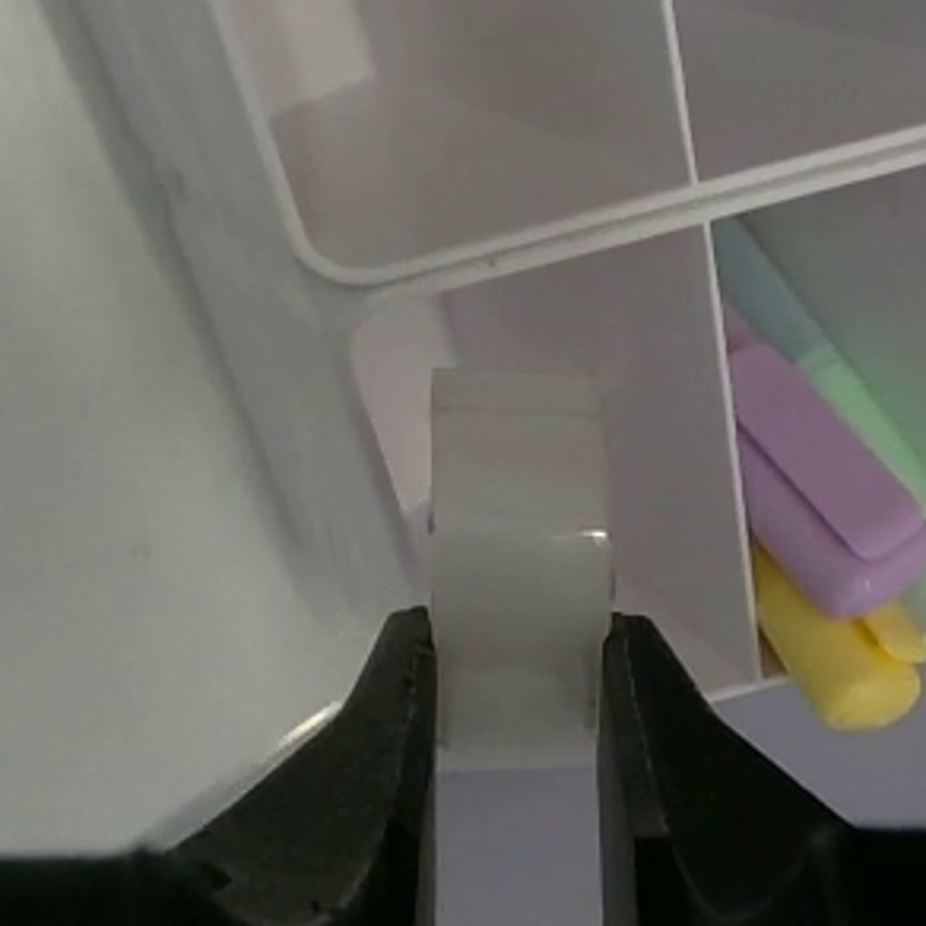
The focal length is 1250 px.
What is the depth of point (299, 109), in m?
0.222
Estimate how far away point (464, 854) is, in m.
0.299
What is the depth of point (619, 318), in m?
0.197
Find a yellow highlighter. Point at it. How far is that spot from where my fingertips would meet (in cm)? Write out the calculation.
Where the fingertips would meet: at (518, 639), depth: about 14.9 cm
Yellow highlighter: at (860, 689), depth: about 19.8 cm
Forward = object depth - fingertip depth = 19.8 - 14.9 = 4.9 cm
Right of the fingertips: about 5.4 cm
Down from the fingertips: about 1.6 cm
Total distance = sqrt(forward^2 + right^2 + down^2) = sqrt(4.9^2 + 5.4^2 + 1.6^2) = 7.5 cm
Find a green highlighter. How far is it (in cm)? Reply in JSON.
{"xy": [756, 290], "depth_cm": 22.6}
